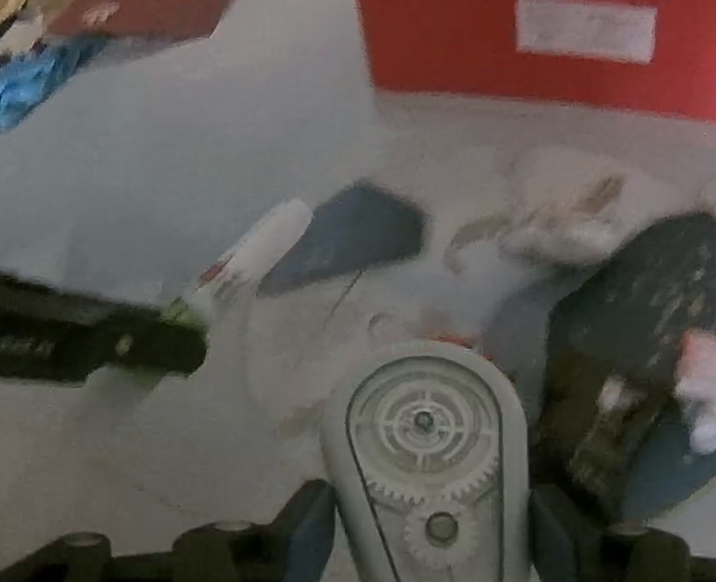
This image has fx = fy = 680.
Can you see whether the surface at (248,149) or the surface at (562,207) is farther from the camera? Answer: The surface at (248,149).
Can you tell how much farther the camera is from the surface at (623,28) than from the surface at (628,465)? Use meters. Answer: About 0.131 metres.
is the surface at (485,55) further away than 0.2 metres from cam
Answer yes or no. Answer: Yes.
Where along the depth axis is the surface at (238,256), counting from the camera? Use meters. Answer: About 0.260 metres.
